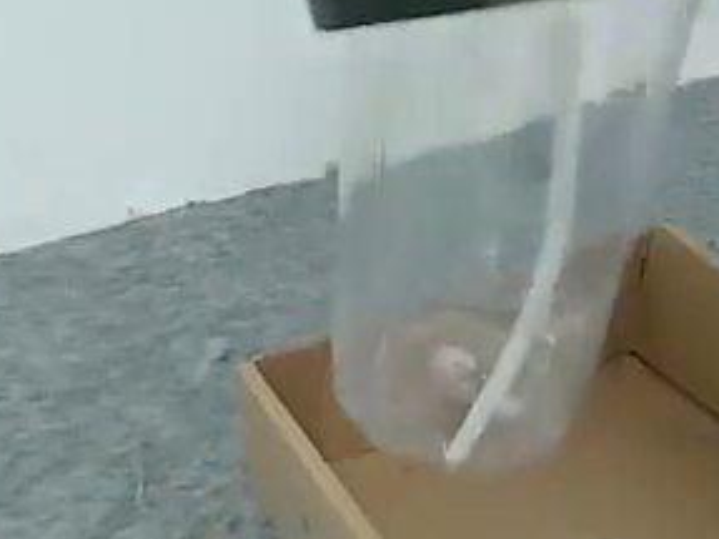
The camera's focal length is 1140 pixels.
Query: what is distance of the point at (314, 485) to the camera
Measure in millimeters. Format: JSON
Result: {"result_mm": 268}
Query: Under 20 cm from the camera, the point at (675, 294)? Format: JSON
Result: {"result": false}
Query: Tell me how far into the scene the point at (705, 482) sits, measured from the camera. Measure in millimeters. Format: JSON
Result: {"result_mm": 324}
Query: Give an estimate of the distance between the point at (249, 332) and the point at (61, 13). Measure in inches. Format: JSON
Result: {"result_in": 5.5}
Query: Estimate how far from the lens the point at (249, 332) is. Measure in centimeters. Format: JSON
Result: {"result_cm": 35.8}
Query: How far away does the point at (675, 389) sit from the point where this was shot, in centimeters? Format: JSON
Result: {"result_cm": 35.1}
